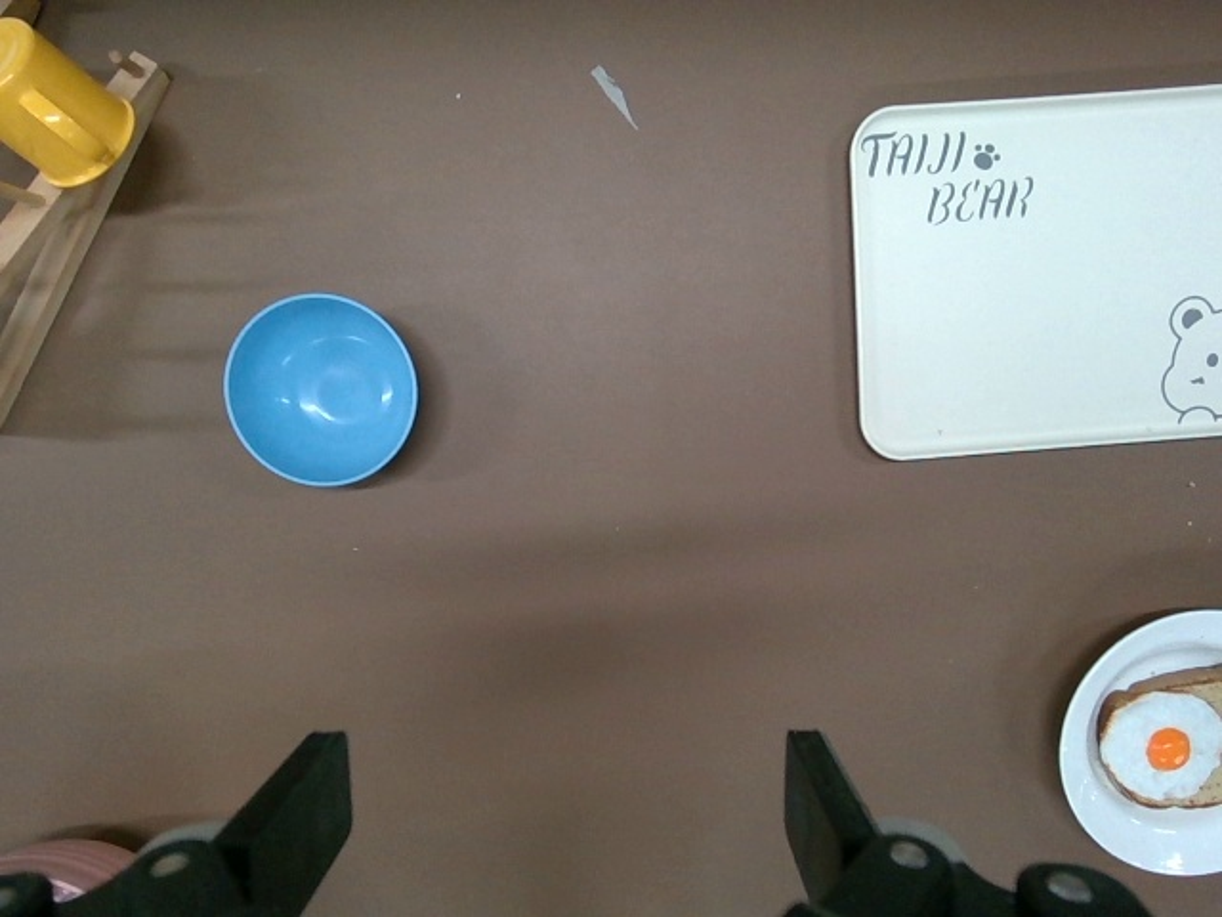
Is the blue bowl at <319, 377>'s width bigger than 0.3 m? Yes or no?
No
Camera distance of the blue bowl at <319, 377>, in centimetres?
55.1 cm
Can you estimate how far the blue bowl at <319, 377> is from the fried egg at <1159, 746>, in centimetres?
72.1 cm
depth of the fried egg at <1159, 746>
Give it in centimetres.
58.9 cm
